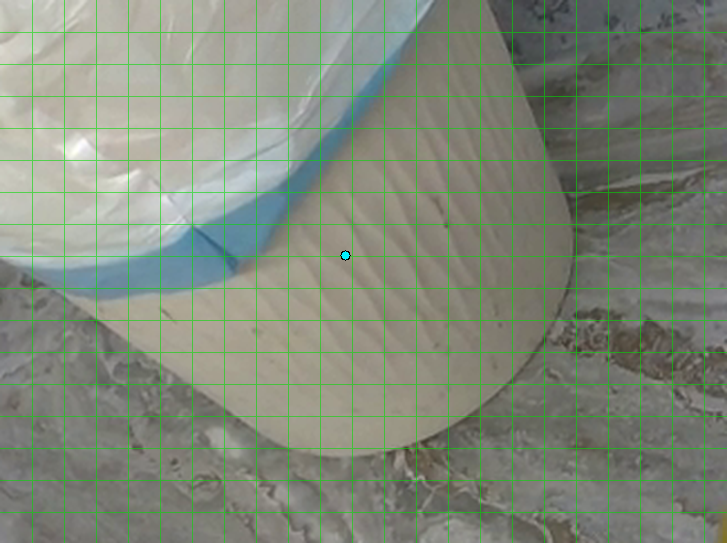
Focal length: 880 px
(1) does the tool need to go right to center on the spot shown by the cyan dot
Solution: Yes.
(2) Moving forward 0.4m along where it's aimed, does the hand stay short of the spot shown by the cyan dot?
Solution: No.
